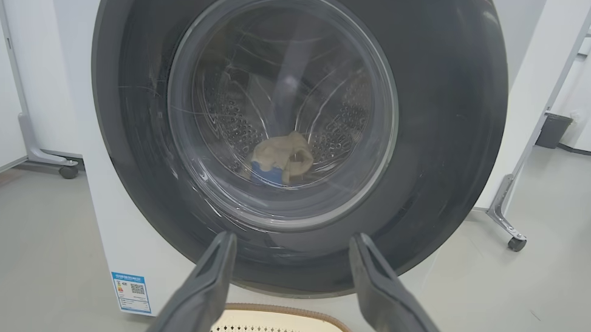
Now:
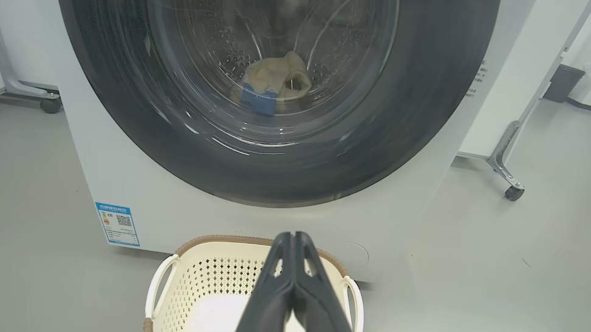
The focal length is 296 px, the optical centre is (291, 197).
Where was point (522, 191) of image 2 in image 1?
[524, 242]
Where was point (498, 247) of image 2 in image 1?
[506, 302]
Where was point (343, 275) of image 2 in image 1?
out of view
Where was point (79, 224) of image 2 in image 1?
[91, 291]
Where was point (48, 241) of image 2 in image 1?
[61, 308]
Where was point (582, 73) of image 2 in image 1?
[570, 120]
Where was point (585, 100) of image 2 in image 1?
[577, 145]
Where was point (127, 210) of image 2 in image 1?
[141, 279]
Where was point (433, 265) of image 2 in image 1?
[442, 324]
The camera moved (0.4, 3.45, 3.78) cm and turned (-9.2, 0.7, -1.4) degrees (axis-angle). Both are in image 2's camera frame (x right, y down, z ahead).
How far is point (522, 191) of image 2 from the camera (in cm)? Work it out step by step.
In image 1: (524, 242)
Lens distortion: too large to triangulate
Estimated depth: about 104.1 cm
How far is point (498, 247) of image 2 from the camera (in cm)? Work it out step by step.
In image 1: (506, 302)
Lens distortion: too large to triangulate
Estimated depth: about 82.9 cm
